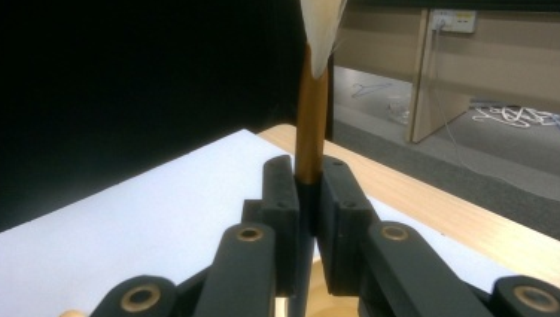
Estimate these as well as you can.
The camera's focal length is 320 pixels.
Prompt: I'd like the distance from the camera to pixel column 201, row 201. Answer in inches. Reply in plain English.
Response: The camera is 18 inches from pixel column 201, row 201.

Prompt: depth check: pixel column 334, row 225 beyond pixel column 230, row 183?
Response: no

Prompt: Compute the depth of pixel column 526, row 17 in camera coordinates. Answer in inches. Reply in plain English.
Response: About 48 inches.

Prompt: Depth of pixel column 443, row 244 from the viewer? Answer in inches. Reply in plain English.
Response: Depth: 14 inches.

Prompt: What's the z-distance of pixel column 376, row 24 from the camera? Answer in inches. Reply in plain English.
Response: 66 inches, roughly.

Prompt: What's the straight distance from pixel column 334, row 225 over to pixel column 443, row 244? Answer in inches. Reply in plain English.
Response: My estimate is 13 inches.

